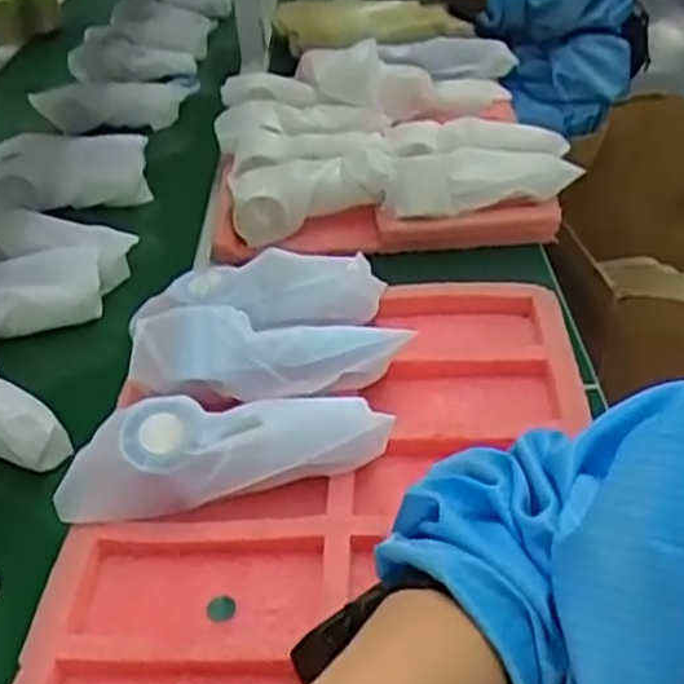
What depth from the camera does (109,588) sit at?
19.16 inches

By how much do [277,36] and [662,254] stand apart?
2.511 ft

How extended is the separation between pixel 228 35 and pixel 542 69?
52.4 cm

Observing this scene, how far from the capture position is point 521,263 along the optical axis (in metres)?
0.808

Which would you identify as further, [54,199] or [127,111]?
[127,111]

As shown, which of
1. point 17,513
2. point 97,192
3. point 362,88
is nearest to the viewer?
point 17,513

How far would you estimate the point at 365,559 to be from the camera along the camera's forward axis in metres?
0.498

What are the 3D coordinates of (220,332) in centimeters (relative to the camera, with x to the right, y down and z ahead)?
(-8.5, -0.6, 58.2)

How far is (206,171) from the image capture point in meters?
1.003

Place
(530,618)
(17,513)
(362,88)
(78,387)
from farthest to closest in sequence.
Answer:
(362,88) → (78,387) → (17,513) → (530,618)

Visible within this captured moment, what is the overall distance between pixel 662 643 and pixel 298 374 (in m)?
0.330

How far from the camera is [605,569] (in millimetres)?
317

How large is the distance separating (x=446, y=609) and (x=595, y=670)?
6.5 centimetres

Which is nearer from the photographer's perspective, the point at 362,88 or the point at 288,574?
the point at 288,574

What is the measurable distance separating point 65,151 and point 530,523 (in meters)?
0.707

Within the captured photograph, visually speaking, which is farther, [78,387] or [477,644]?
[78,387]

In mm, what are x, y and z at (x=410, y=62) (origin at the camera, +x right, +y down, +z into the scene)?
(79, -322, 963)

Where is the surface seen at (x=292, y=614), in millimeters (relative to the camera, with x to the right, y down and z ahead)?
(-28, 153, 469)

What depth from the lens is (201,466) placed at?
1.631ft

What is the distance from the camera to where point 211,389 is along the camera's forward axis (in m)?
0.577

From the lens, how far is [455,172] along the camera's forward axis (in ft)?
2.443

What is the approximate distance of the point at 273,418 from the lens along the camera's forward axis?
526 mm

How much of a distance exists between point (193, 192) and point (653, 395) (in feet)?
2.389
